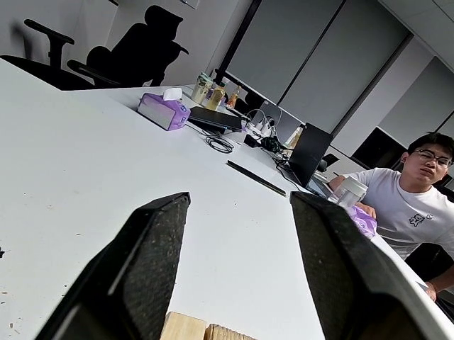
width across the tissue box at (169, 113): 6.6 cm
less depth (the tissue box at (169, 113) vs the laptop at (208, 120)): the tissue box
